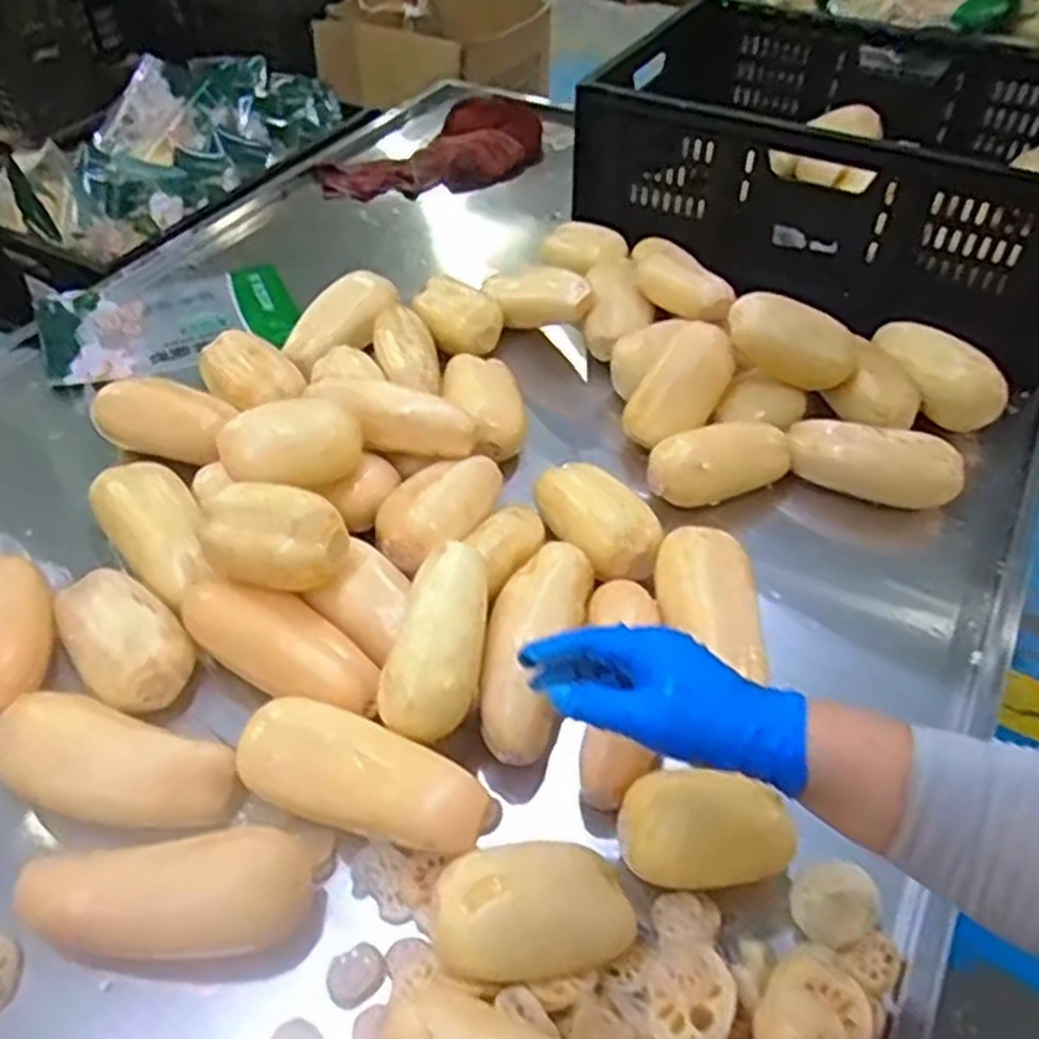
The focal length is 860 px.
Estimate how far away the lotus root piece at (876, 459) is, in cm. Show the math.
Endpoints: (789, 453), (964, 478)
Actual size ~ 17.6 cm
Size in the image = sqrt((964 - 789)**2 + (478 - 453)**2) = 177 px
Distance from the camera = focal length * actual size / size in the image = 860 * 17.6 / 177 = 85.5 cm
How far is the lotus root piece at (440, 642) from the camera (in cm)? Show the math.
Endpoints: (474, 547), (407, 738)
Actual size ~ 15.2 cm
Size in the image = sqrt((474 - 407)**2 + (738 - 547)**2) = 202 px
Distance from the camera = focal length * actual size / size in the image = 860 * 15.2 / 202 = 64.7 cm
